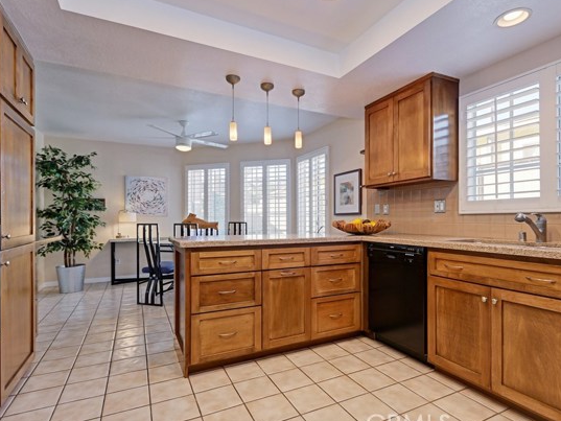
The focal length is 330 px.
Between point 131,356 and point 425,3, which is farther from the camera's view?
point 131,356

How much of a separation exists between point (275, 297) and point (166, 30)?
78.5 inches

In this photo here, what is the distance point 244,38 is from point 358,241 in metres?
1.85

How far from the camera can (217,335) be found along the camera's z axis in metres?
2.31

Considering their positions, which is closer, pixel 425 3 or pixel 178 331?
pixel 425 3

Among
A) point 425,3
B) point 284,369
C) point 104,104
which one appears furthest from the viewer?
point 104,104

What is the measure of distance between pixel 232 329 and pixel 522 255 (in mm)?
1878

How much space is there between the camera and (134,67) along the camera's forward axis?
2.63 metres

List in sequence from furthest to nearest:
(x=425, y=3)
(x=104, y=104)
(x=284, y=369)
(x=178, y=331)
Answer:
(x=104, y=104) > (x=178, y=331) > (x=284, y=369) > (x=425, y=3)

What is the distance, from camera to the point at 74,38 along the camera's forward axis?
2.24m

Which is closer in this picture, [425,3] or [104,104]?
[425,3]

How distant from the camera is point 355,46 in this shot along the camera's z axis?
257 cm

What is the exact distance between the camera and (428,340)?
2219 mm

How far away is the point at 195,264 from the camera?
2251 millimetres

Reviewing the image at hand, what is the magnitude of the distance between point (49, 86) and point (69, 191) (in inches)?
70.7

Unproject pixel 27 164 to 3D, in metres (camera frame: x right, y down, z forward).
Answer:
(-1.71, -0.31, 2.31)

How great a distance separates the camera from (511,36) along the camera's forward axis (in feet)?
6.87

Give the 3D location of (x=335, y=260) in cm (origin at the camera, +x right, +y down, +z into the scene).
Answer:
(47, 43, 274)

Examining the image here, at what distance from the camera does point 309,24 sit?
2.40 meters

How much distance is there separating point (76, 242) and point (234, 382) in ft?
13.1

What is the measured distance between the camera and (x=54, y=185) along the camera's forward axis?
484 cm

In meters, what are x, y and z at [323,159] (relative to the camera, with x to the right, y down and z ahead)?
(0.65, -0.77, 4.88)

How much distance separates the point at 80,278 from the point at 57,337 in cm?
223
